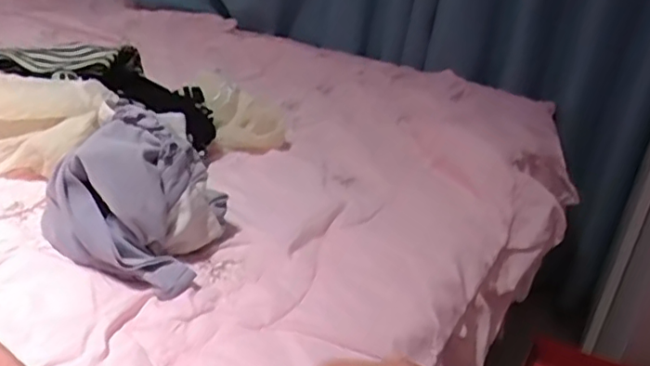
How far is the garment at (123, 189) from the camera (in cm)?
58.9
